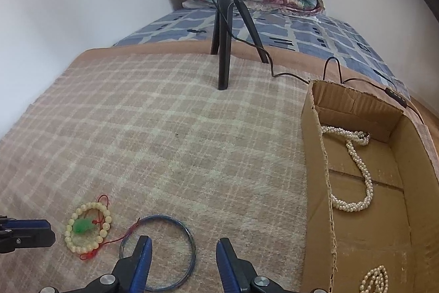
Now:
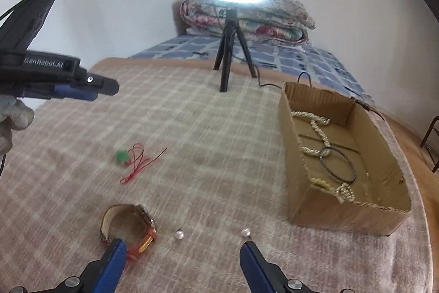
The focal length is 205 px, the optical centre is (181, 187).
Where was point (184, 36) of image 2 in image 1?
[180, 11]
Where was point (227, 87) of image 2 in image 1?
[229, 81]
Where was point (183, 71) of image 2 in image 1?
[171, 60]
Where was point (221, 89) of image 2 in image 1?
[220, 86]
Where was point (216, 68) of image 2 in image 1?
[214, 53]
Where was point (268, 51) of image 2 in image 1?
[279, 23]
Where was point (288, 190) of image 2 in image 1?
[301, 284]
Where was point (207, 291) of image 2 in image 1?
out of view
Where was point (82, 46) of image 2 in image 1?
[55, 43]
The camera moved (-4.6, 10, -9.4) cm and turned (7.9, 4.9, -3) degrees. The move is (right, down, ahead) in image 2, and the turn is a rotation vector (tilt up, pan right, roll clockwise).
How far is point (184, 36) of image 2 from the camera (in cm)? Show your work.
In image 1: (180, 11)
Lens distortion: too large to triangulate
Depth ≈ 97.7 cm
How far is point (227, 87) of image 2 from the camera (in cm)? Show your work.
In image 1: (229, 81)
Lens distortion: too large to triangulate
Depth ≈ 41.0 cm
